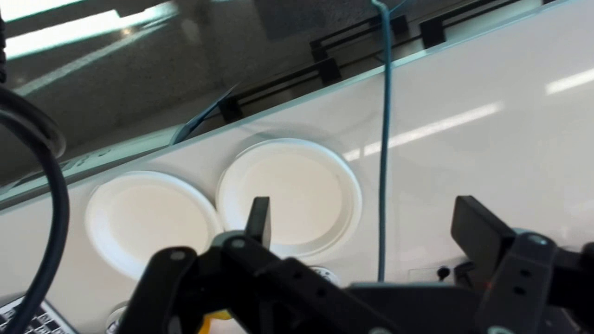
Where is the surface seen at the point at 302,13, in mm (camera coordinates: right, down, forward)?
(13, -643, 1400)

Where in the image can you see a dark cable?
(384,153)

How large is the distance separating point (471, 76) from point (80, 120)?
5.773 ft

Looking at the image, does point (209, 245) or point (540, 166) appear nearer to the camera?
point (540, 166)

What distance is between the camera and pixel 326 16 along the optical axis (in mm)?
1395

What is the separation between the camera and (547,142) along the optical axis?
19.13 inches

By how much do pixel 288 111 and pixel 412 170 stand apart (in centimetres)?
20.4

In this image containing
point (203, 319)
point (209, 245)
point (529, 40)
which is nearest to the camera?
point (203, 319)

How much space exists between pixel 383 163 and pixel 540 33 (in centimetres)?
25.1

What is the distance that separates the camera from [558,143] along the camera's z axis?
1.593ft

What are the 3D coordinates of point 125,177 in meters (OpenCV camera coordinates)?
(-0.270, 0.012, 0.528)

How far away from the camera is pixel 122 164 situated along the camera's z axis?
53.7 cm

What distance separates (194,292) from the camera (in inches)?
4.10

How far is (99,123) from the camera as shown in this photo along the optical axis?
1.652m

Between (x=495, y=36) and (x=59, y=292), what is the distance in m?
0.837

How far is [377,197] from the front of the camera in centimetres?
53.2

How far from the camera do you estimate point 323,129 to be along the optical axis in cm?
49.5

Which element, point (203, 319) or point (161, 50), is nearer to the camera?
point (203, 319)
